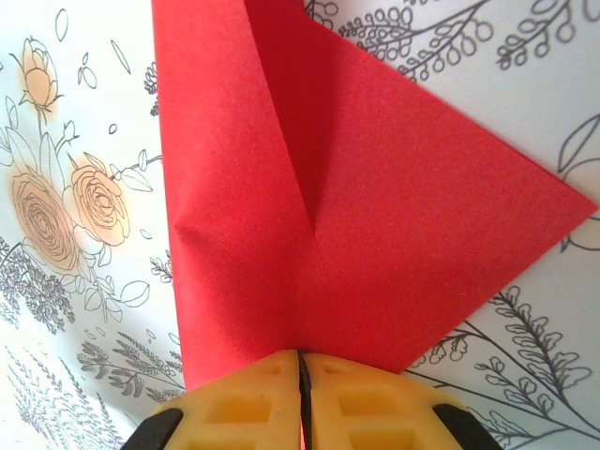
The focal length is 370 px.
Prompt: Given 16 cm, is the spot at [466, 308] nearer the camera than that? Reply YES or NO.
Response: YES

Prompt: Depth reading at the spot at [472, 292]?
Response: 6.3 cm

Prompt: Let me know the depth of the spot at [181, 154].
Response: 8.3 cm

